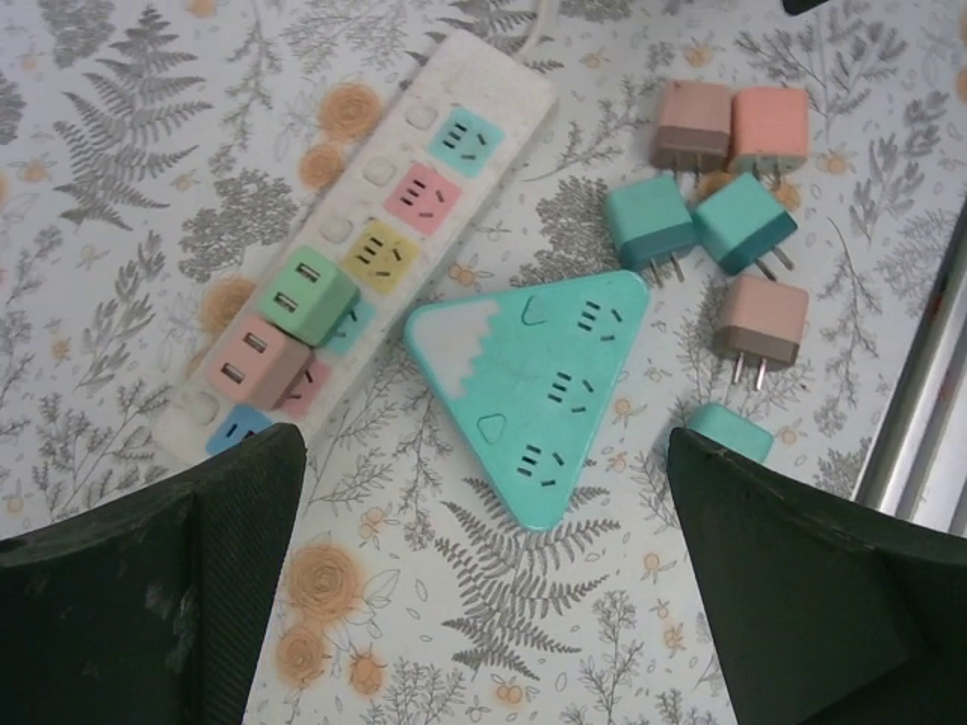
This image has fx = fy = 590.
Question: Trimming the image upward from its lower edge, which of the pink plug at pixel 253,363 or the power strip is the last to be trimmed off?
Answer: The power strip

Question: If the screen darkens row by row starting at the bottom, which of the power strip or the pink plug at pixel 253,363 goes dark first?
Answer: The pink plug

